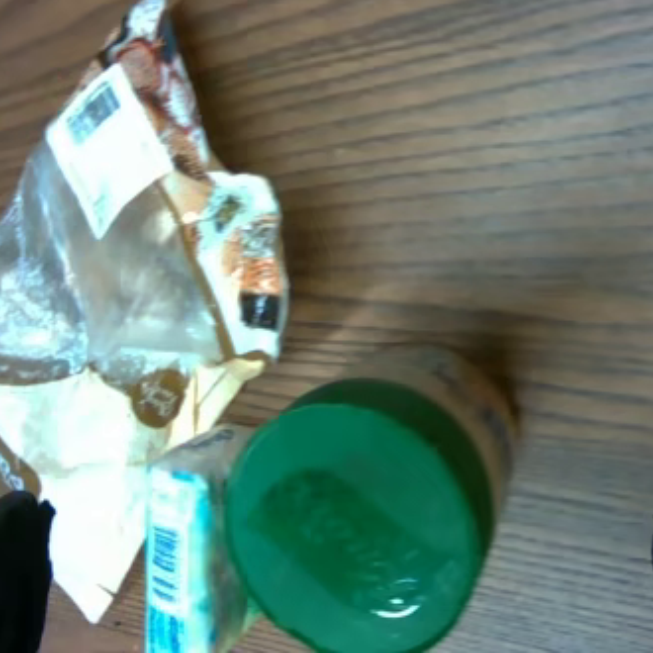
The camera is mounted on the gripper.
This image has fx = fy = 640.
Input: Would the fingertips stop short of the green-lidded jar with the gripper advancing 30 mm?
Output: Yes.
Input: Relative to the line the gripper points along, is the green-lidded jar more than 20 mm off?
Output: Yes.
